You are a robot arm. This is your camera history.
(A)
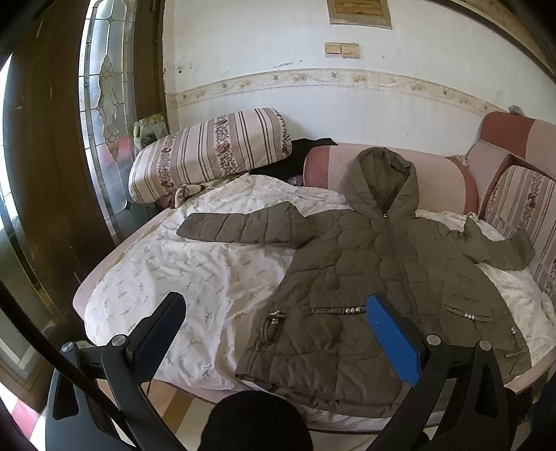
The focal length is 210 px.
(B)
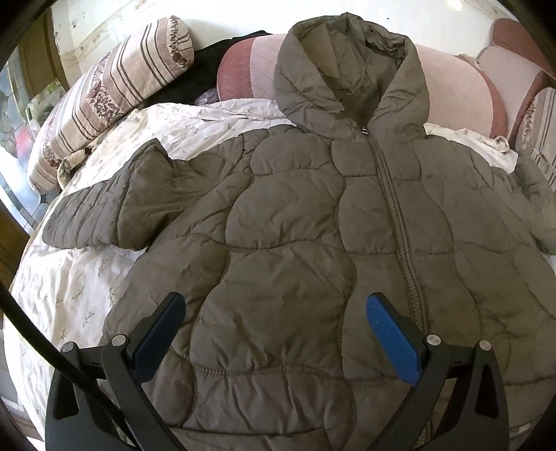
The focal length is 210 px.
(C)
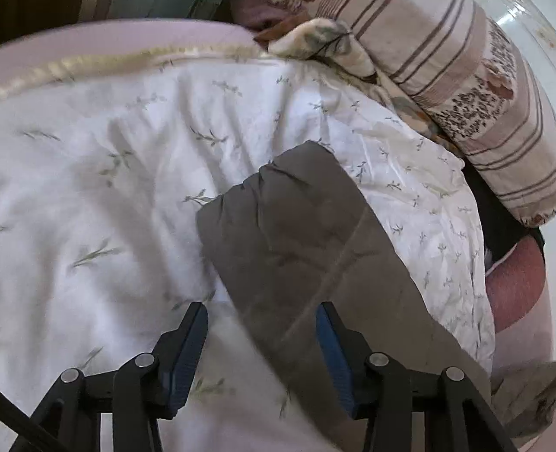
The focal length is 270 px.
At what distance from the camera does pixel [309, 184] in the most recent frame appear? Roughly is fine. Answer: About 6 in.
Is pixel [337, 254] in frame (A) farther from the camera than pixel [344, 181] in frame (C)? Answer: Yes.
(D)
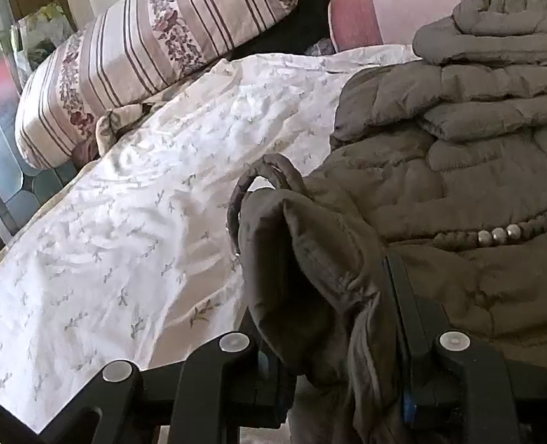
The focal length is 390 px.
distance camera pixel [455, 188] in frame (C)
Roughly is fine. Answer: About 14 in.
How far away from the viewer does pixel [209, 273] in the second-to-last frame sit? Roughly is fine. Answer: About 5 in.
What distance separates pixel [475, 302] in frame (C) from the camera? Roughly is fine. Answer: About 14 in.
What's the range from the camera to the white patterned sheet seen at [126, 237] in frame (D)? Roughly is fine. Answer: About 17 in.
